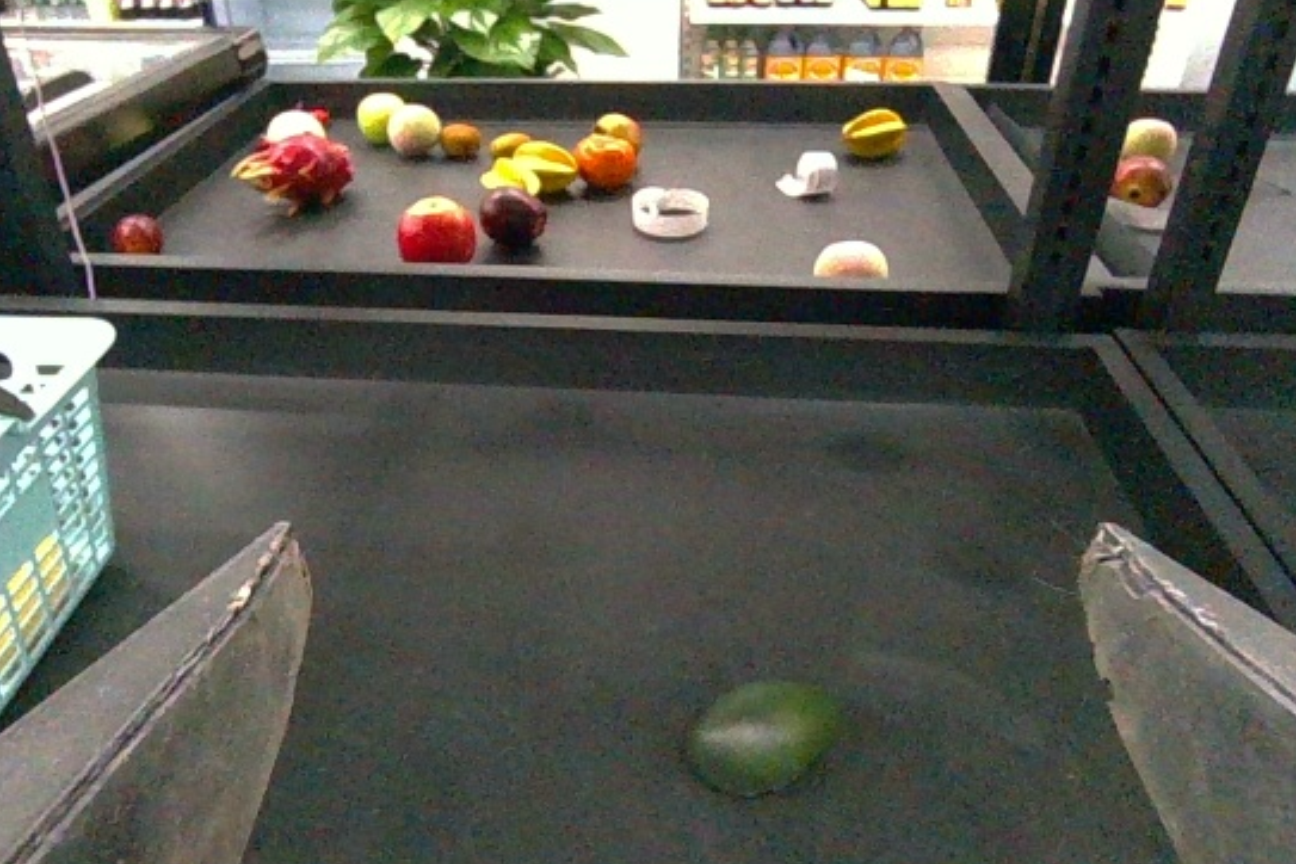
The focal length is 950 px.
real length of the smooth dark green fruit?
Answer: about 0.093 meters
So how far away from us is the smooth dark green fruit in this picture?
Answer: about 0.534 meters
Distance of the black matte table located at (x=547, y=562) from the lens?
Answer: about 0.715 meters
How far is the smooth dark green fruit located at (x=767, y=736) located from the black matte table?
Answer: about 0.231 meters
